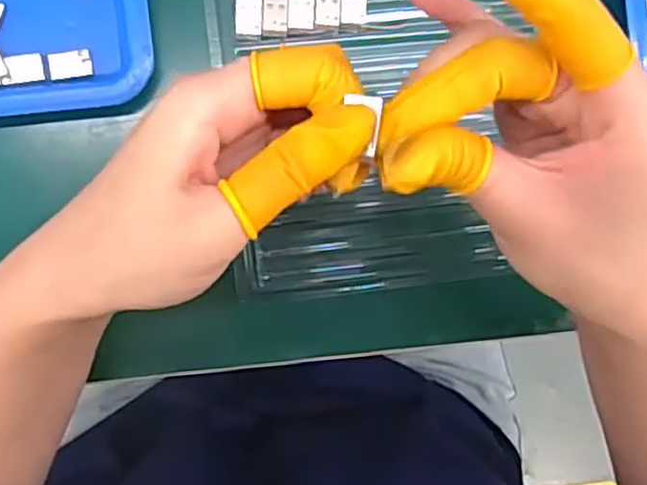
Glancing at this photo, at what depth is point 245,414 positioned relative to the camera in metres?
0.388

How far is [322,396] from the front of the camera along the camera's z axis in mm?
417

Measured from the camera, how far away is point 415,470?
30.8 cm

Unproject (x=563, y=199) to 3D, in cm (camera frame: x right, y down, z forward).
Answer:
(7.3, -1.4, 22.0)

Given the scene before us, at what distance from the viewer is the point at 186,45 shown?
0.331 meters

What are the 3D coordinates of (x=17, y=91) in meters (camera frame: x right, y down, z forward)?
(-0.137, -0.068, 0.309)

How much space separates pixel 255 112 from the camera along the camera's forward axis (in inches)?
8.51

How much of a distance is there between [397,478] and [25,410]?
5.74 inches

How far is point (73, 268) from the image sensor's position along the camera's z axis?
22.1 centimetres

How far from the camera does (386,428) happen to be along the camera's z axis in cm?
35.7

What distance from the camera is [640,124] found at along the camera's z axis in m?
0.204

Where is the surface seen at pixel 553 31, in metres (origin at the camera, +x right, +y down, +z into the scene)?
(0.062, -0.058, 0.190)

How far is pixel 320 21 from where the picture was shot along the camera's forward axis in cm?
32.8
